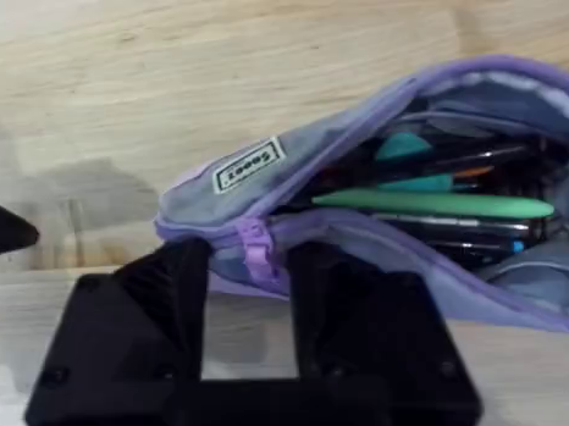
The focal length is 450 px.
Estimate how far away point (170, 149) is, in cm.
28.5
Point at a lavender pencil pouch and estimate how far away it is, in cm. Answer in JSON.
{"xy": [386, 183], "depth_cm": 22.7}
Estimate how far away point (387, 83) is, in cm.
26.2
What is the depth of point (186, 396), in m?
0.10
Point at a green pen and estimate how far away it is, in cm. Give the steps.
Location: (436, 203)
Opposite edges: (314, 198), (552, 208)
Apparent span = √((552 - 314)² + (208 - 198)²) = 238 px
Real span ≈ 11.2 cm
Distance from the camera = focal length · real span / apparent span = 450 · 11.2 / 238 = 21.2 cm
